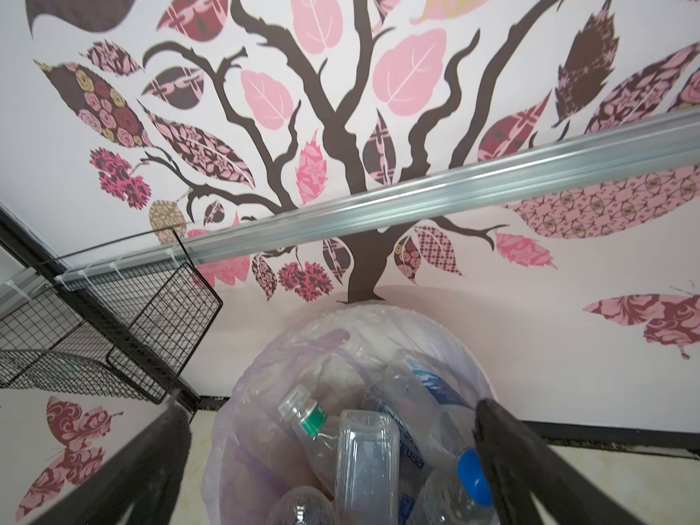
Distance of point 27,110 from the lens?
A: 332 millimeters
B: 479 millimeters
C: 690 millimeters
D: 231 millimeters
A
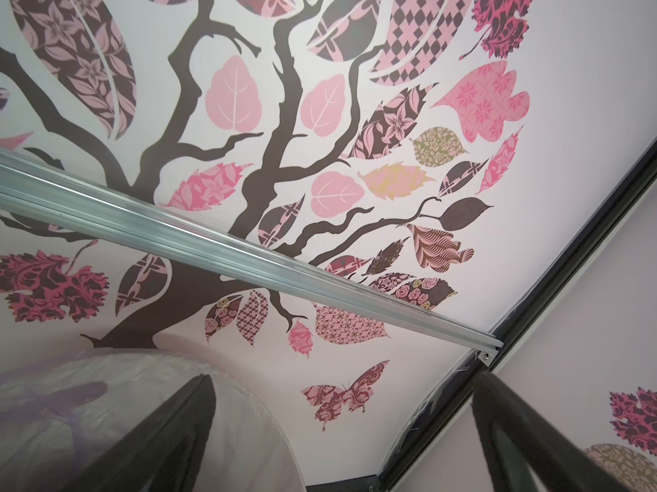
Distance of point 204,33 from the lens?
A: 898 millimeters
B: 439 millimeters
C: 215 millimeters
C
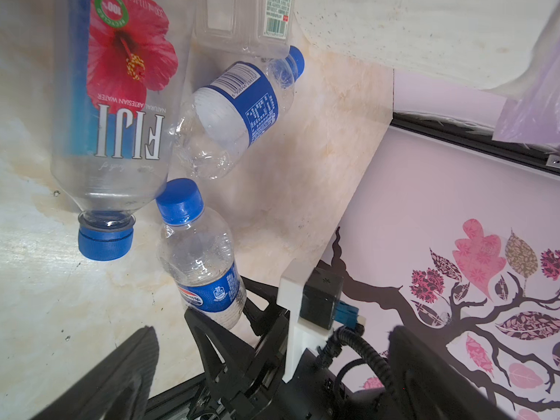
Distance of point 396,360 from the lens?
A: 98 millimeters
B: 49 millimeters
A
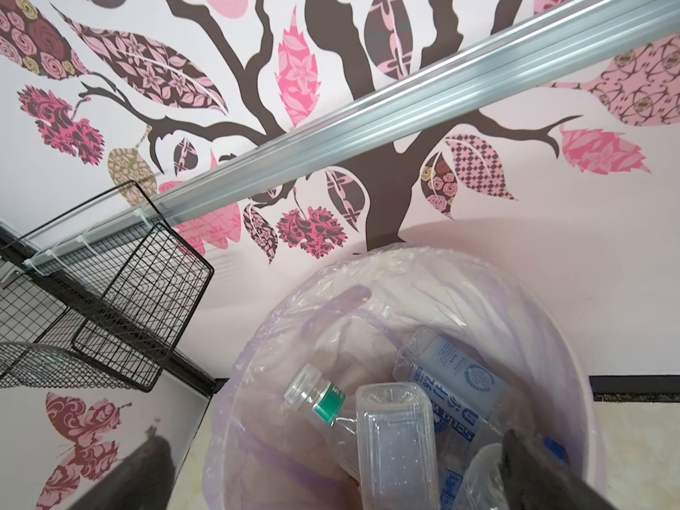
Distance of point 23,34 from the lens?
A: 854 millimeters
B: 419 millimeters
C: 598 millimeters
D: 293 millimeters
D
